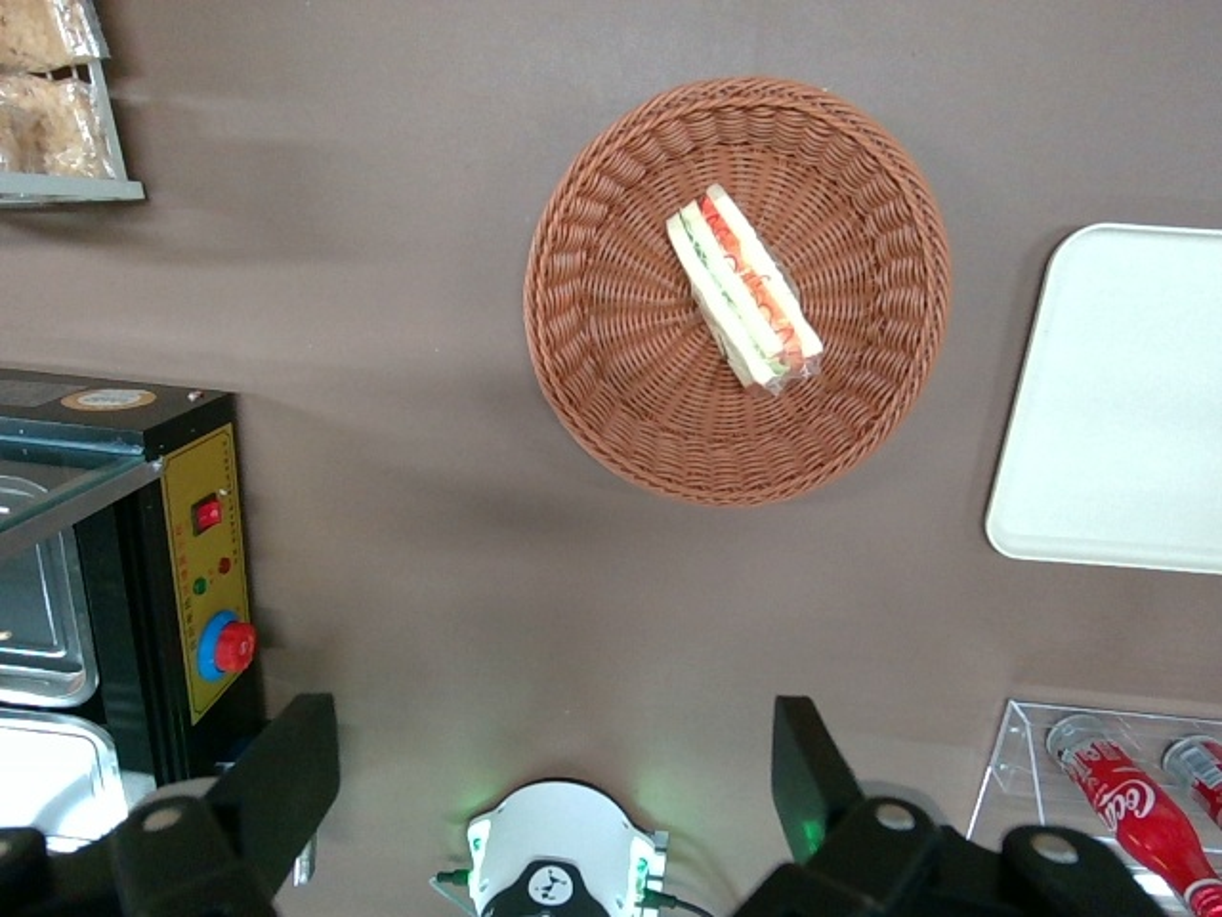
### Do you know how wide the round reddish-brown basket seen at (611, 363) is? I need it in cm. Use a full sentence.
The estimated width of the round reddish-brown basket seen at (611, 363) is 29.1 centimetres.

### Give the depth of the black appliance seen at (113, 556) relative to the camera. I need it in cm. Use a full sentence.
The black appliance seen at (113, 556) appears at a camera distance of 51.7 centimetres.

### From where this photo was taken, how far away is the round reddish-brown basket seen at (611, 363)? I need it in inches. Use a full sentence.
In this image, the depth of the round reddish-brown basket seen at (611, 363) is roughly 22.6 inches.

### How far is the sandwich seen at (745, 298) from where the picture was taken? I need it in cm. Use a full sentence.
The estimated depth of the sandwich seen at (745, 298) from the camera is 47.0 centimetres.

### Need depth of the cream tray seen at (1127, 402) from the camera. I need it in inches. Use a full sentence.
From the viewpoint of this photo, the cream tray seen at (1127, 402) is 22.5 inches away.

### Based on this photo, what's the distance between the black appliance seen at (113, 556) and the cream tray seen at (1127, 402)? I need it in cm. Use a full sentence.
As the crow flies, the black appliance seen at (113, 556) to the cream tray seen at (1127, 402) is 76.0 centimetres.

